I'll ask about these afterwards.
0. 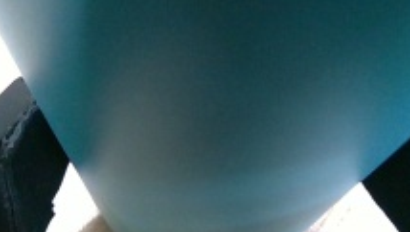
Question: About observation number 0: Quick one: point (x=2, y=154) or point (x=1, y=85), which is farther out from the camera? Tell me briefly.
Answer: I'd go with point (x=1, y=85).

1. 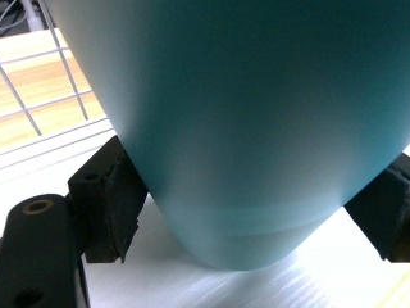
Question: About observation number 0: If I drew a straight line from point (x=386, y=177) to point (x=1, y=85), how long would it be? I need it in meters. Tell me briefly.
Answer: About 0.118 meters, straight-line.

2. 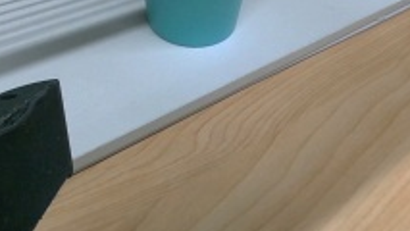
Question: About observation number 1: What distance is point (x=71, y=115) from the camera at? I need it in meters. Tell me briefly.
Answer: The camera is 0.196 meters from point (x=71, y=115).

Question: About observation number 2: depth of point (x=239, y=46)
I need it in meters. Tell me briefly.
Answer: 0.269 meters from the camera.

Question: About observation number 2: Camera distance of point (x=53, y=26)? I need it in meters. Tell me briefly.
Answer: Around 0.272 meters.

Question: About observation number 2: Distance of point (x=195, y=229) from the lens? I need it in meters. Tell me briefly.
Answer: It's 0.202 meters away.

